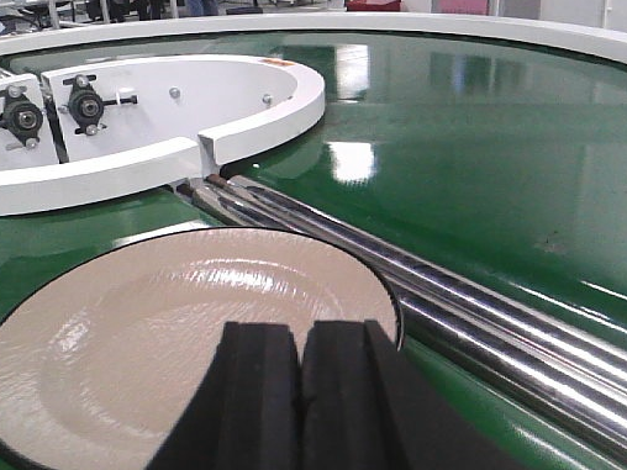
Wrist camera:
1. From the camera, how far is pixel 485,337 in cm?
38.0 centimetres
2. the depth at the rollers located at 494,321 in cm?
39.5 centimetres
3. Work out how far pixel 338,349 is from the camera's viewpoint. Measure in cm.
10.7 centimetres
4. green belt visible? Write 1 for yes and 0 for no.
1
